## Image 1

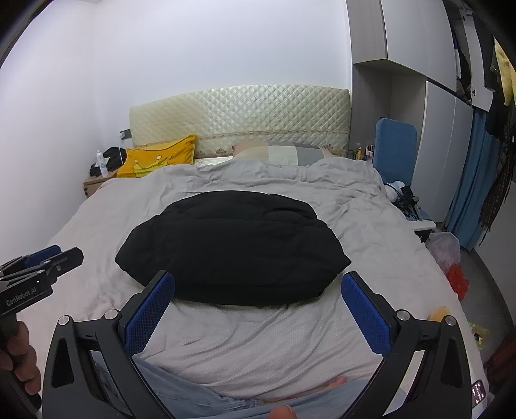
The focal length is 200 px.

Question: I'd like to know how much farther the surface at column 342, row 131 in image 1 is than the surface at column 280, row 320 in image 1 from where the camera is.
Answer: 36.6 in

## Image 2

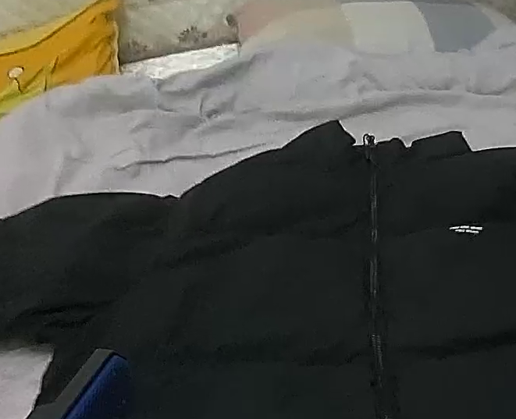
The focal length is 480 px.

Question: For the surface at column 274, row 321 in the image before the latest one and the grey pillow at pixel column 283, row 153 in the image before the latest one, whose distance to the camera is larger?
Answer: the grey pillow at pixel column 283, row 153 in the image before the latest one

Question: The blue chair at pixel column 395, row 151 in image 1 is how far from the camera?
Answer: 38.5 in

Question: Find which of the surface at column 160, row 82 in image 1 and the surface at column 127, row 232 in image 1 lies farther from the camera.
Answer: the surface at column 160, row 82 in image 1

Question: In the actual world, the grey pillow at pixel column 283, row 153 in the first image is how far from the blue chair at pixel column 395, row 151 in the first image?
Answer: 28.9 in

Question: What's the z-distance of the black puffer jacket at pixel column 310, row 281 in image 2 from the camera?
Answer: 16.8 in

